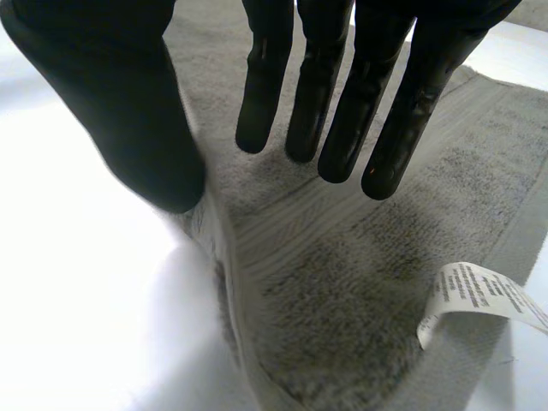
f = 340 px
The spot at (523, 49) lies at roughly 19.0 inches from the camera.
